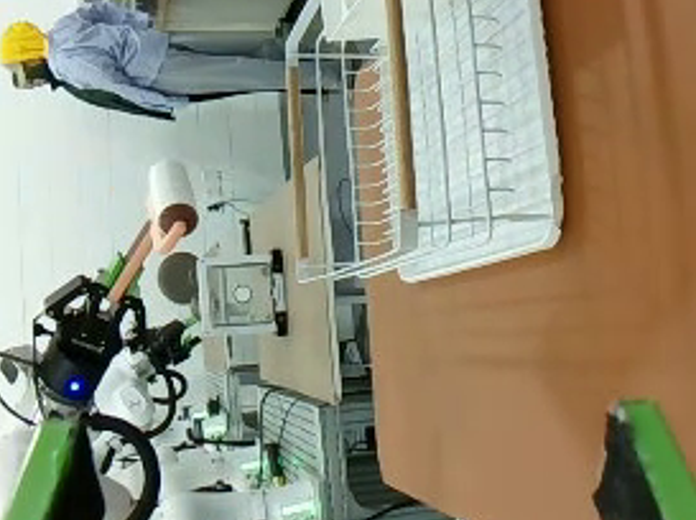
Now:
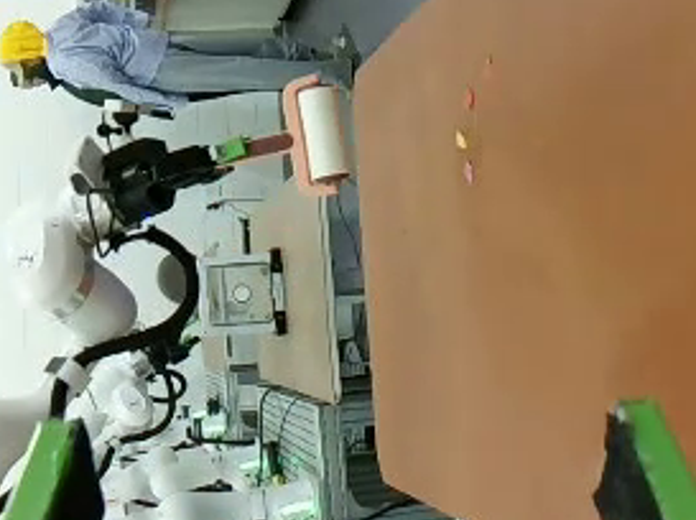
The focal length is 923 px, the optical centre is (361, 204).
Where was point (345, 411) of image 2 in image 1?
[346, 412]
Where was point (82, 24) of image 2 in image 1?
[84, 24]
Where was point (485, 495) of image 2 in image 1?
[486, 496]
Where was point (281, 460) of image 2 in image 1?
[282, 460]
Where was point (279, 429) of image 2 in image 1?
[279, 430]
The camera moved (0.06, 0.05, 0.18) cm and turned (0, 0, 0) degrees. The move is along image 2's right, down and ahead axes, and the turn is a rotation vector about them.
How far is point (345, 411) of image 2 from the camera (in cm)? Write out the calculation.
In image 1: (346, 412)
Lens distortion: small
With the camera's turn undone = (346, 412) rotated by (0, 0, 0) degrees = (346, 412)
Shift in x = 346 - 345 = 1 px, too small to triangulate
Depth by eye ≈ 213.6 cm
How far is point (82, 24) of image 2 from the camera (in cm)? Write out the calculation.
In image 1: (84, 24)
Lens distortion: too large to triangulate
Depth by eye ≈ 331.4 cm
